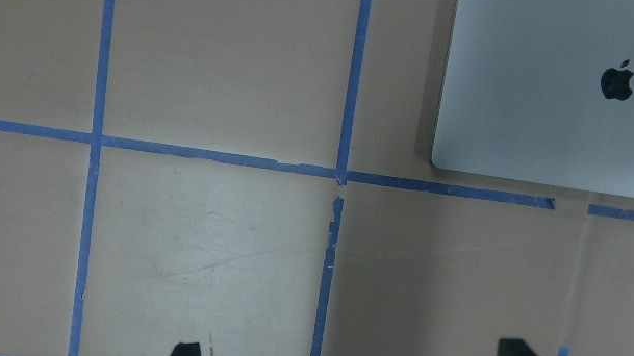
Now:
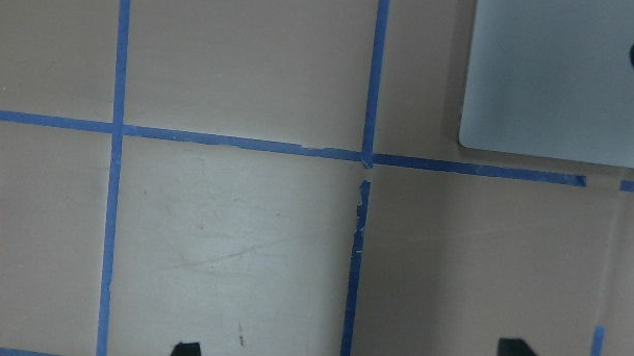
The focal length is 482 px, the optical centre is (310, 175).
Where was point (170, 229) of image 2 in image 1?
[144, 239]
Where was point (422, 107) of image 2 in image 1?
[396, 127]
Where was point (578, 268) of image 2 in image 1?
[545, 289]
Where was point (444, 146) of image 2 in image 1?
[416, 166]
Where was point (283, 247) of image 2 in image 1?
[256, 260]
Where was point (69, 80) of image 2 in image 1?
[49, 90]
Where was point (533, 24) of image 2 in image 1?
[506, 50]
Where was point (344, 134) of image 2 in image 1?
[319, 151]
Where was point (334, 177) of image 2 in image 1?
[308, 193]
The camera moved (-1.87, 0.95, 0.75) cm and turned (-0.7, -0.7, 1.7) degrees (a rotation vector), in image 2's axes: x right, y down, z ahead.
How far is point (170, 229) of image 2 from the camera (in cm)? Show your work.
Same point in image 1: (144, 239)
Lens distortion: small
Without the rotation = (144, 239) rotated by (0.7, 0.7, -1.7) degrees = (153, 238)
Shift in x = 153 - 170 = -17 px
Pixels from centre = 153 - 310 = -157 px
Depth = (focal length * move right - pixels from centre * move ahead) / shift = (482 * (-1.87) - (-157) * 0.75) / (-17) = (-901.34 - (-117.75)) / (-17) = -783.59 / (-17) = 46.1 cm
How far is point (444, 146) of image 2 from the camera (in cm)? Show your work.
Same point in image 1: (416, 166)
Lens distortion: small
Without the rotation = (416, 166) rotated by (0.7, 0.7, -1.7) degrees = (422, 157)
Shift in x = 422 - 444 = -22 px
Pixels from centre = 422 - 310 = 112 px
Depth = (focal length * move right - pixels from centre * move ahead) / shift = (482 * (-1.87) - 112 * 0.75) / (-22) = (-901.34 - 84) / (-22) = -985.34 / (-22) = 44.8 cm
